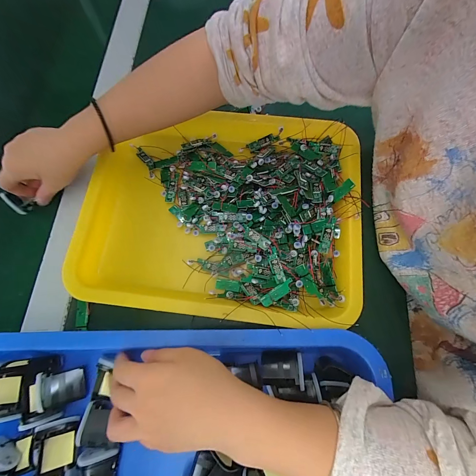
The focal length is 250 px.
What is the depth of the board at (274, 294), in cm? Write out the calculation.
Endpoints: (261, 303), (292, 281)
Physical size ~ 4.2 cm
Size in pixels = sqrt((292 - 261)**2 + (303 - 281)**2) = 38 px
Distance from the camera = focal length * physical size / size in pixels = 250 * 4.2 / 38 = 27.6 cm
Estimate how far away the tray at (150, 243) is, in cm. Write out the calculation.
Endpoints: (72, 231), (362, 231)
Physical size ~ 36.3 cm
Size in pixels = 362 - 72 = 290 px
Distance from the camera = focal length * physical size / size in pixels = 250 * 36.3 / 290 = 31.3 cm
